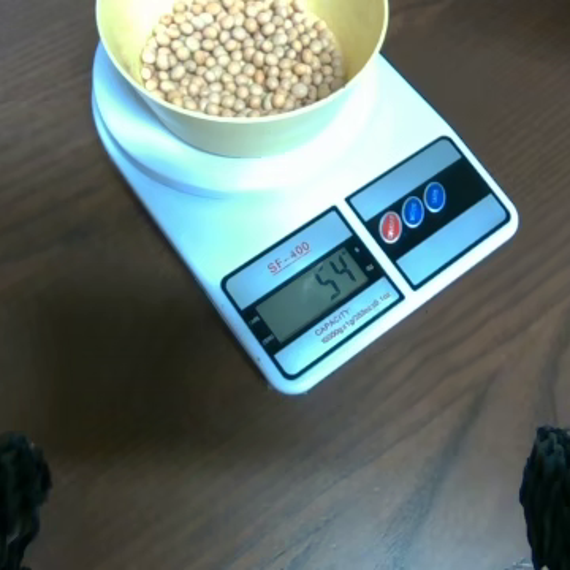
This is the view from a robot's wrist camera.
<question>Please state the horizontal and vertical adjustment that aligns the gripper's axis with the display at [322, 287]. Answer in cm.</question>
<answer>The gripper should go 1.6 centimetres to the right and 3.3 centimetres down.</answer>
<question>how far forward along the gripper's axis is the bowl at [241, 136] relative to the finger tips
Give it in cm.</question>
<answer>Around 14.7 centimetres to go.</answer>
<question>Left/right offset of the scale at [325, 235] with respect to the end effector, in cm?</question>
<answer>I'd say 1.8 centimetres to the right.</answer>
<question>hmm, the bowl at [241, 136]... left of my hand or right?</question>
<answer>I'm going with left.</answer>
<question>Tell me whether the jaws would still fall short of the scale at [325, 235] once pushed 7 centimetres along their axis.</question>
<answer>Yes.</answer>
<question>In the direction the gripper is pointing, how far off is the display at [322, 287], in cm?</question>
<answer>14.3 centimetres more.</answer>
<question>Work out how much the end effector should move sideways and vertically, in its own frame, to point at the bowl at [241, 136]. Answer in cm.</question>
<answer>The alignment correction needed for the bowl at [241, 136] in the gripper's frame is 1.9 centimetres to the left and 3.4 centimetres up.</answer>
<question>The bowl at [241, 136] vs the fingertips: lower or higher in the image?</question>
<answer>In the image, the bowl at [241, 136] appears higher than the fingertips.</answer>
